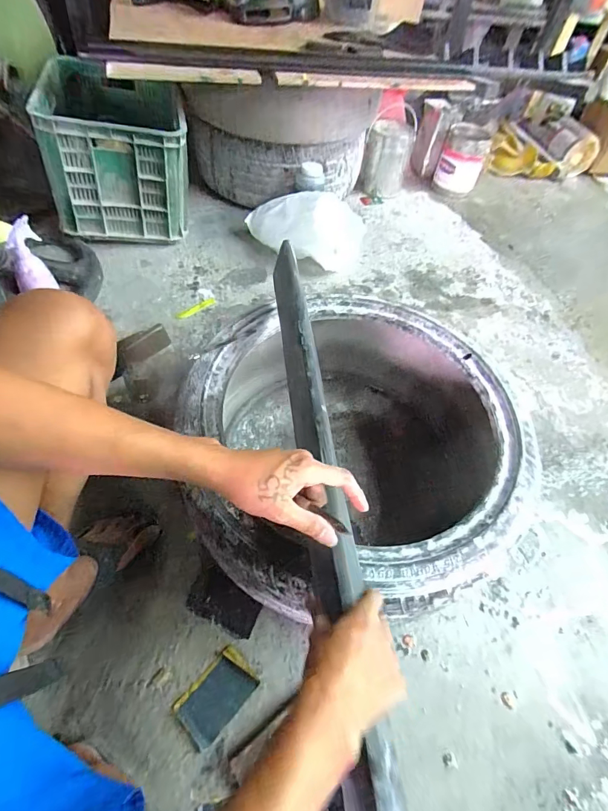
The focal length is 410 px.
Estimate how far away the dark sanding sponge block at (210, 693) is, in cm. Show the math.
Edges: (247, 664), (185, 733)
Physical size ≈ 13.9 cm
Apparent size = sqrt((247 - 185)^2 + (733 - 664)^2) = 93 px
Depth = focal length * physical size / apparent size = 410 * 13.9 / 93 = 61.3 cm
